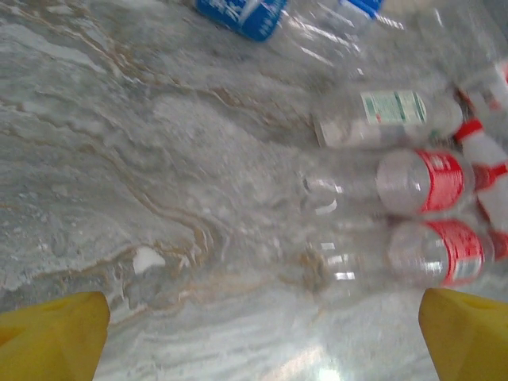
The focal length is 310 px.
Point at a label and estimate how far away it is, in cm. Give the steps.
Pixel: (463, 244)
Edge pixels: (451, 220), (466, 283)
Size in the image = √((466 − 451)² + (283 − 220)²) = 65 px
Actual size ≈ 5.5 cm
Distance = focal length × actual size / size in the image = 310 × 5.5 / 65 = 26.2 cm
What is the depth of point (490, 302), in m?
0.08
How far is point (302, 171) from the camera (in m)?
0.29
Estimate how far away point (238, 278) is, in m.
0.25
